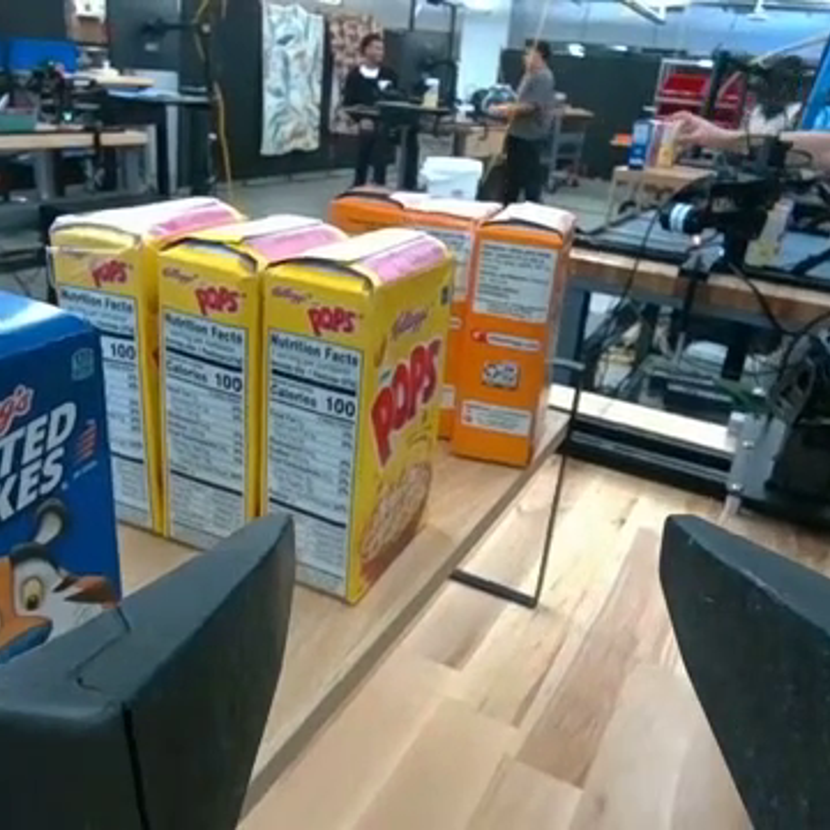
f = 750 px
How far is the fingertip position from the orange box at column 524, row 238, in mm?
about 265 millimetres

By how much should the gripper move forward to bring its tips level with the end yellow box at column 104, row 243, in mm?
about 175 millimetres

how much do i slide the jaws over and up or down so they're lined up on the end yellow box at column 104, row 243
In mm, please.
left 124 millimetres, up 24 millimetres

